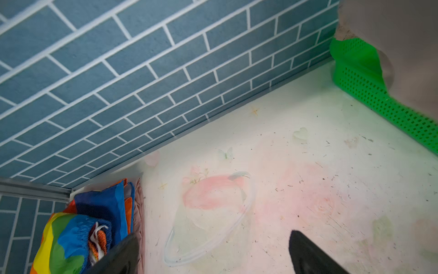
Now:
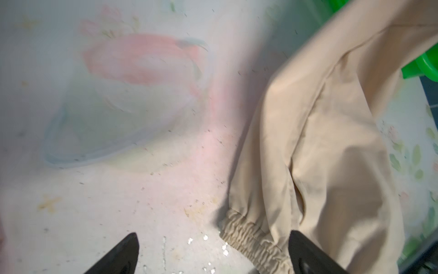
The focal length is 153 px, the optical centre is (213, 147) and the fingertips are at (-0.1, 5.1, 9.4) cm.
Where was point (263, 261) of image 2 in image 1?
out of view
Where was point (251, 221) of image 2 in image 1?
out of view
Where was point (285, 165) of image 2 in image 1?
out of view
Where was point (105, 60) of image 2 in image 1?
[191, 197]
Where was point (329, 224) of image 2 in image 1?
out of view
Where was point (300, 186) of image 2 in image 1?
out of view
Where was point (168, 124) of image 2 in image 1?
[226, 236]
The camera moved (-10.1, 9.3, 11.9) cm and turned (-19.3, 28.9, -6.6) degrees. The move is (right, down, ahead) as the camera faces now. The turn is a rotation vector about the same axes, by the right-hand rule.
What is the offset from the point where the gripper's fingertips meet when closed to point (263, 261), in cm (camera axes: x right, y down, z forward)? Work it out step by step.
Match in image 1: out of view, so can't triangulate
Estimated depth: about 19.6 cm
Right of the camera: about 6.4 cm
Down from the camera: about 13.6 cm
From the fingertips = (right, down, depth) - fingertips = (6.4, 13.6, 19.6) - (-0.1, 5.1, 9.4) = (6.5, 8.5, 10.2) cm
Between the fingers? no
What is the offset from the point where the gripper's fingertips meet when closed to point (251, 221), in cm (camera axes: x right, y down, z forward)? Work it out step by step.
Match in image 1: out of view, so can't triangulate
Estimated depth: about 21.6 cm
Right of the camera: about 5.3 cm
Down from the camera: about 9.7 cm
From the fingertips = (right, down, depth) - fingertips = (5.3, 9.7, 21.6) - (-0.1, 5.1, 9.4) = (5.4, 4.6, 12.2) cm
Between the fingers? no
